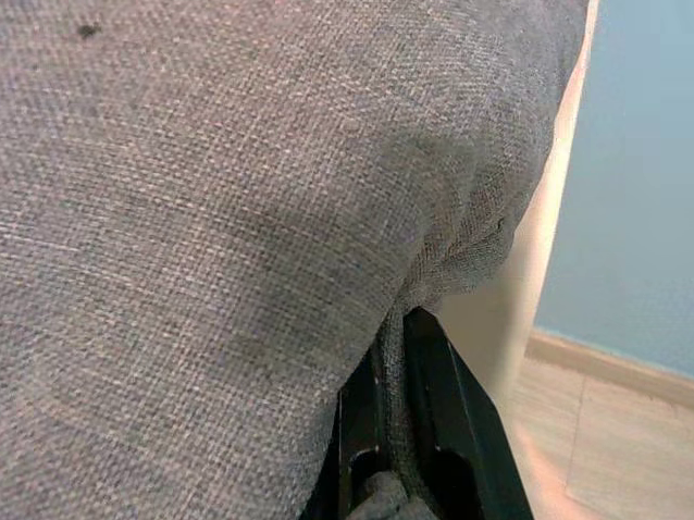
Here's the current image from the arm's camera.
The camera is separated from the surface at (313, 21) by 6.6 cm.
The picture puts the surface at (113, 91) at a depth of 6.3 cm.
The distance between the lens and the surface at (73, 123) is 6.3 cm.
